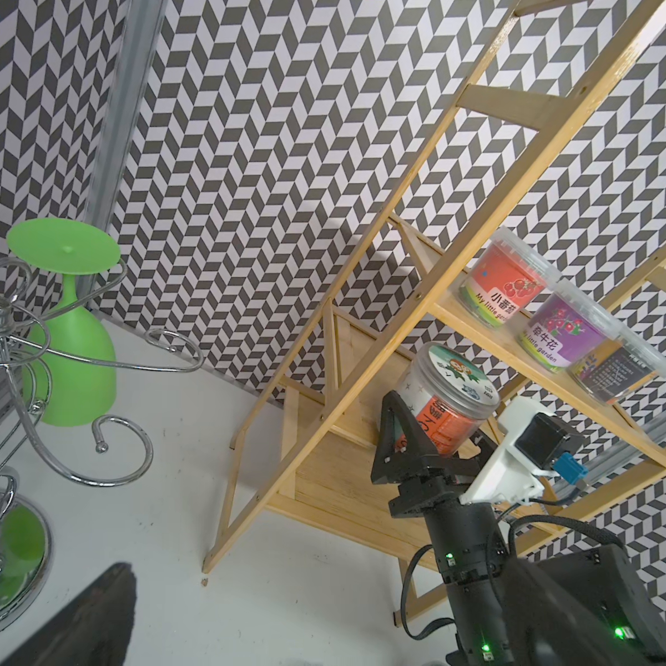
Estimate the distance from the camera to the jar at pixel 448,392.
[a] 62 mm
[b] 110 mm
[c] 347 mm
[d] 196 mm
[c]
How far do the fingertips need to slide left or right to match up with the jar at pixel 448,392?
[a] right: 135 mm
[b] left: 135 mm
[a]
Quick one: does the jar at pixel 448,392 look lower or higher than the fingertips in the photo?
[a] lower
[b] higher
[b]
